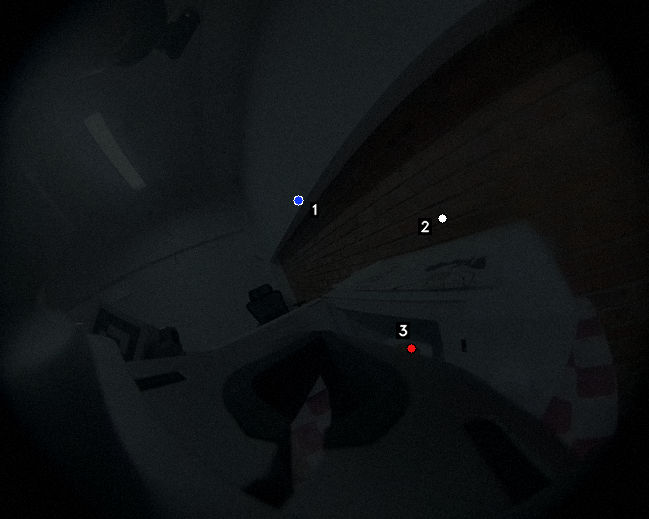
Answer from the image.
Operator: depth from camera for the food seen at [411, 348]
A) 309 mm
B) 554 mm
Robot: A)
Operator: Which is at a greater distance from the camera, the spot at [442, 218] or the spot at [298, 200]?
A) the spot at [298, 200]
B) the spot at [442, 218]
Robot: A)
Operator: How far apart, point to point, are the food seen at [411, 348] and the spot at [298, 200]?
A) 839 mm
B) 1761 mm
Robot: A)
